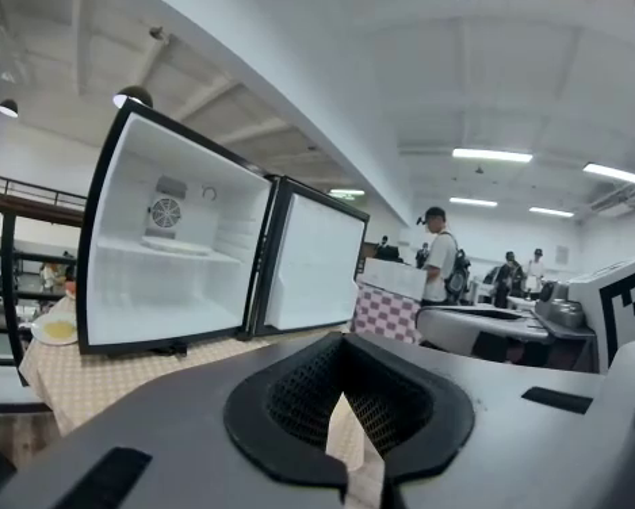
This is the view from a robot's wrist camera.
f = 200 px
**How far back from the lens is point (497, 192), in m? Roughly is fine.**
3.86 m.

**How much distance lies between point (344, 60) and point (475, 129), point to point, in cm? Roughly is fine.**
246 cm.

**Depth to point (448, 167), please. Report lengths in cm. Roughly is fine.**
362 cm.

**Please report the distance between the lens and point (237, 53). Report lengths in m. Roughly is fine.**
0.92 m.

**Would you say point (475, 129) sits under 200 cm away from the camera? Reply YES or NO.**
NO.

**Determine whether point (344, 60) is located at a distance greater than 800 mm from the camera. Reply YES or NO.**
YES.

